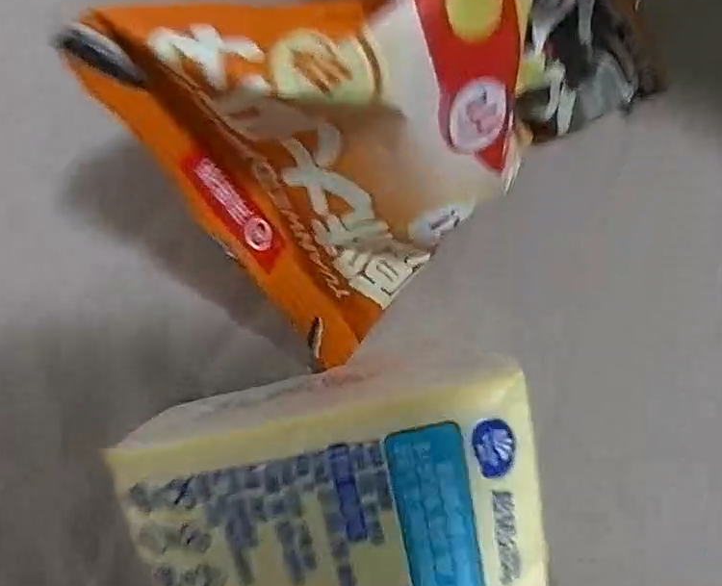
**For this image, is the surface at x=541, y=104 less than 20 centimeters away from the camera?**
Yes.

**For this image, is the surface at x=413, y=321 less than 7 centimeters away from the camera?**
No.

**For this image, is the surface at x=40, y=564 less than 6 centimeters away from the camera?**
No.

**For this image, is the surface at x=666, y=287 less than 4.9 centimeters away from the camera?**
No.

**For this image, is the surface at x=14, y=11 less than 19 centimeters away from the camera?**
Yes.

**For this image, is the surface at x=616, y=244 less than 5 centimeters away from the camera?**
No.

